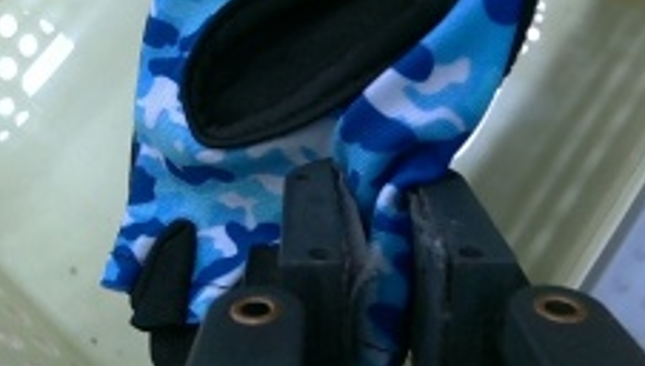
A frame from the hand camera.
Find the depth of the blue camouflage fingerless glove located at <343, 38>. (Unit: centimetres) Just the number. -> 9
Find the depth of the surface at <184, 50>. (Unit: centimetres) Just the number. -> 11
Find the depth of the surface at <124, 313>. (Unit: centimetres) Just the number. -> 20
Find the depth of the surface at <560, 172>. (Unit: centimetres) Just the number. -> 18
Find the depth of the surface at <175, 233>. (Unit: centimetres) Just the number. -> 11
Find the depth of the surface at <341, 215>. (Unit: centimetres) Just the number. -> 9
